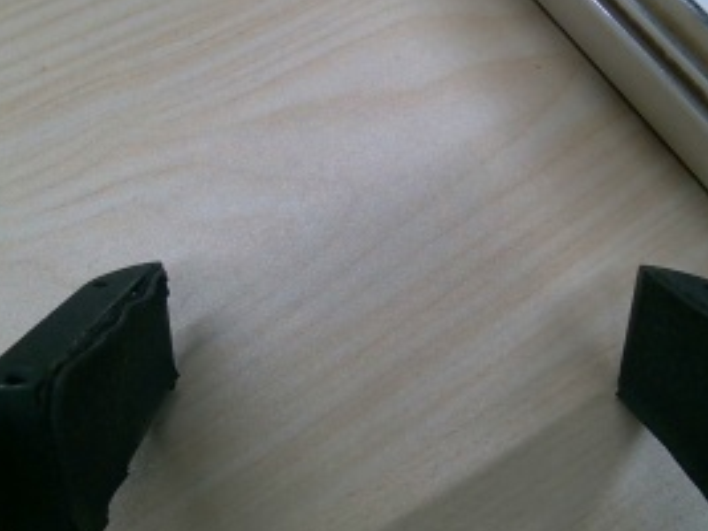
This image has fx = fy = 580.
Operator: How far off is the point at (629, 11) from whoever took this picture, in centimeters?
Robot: 10.4 cm.
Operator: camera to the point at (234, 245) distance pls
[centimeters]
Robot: 11.0 cm.
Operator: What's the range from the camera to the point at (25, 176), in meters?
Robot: 0.114 m.
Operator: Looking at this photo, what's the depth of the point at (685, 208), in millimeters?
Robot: 116 mm.
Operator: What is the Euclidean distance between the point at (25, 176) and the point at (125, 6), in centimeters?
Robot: 4.7 cm.
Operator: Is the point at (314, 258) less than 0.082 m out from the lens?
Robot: No.
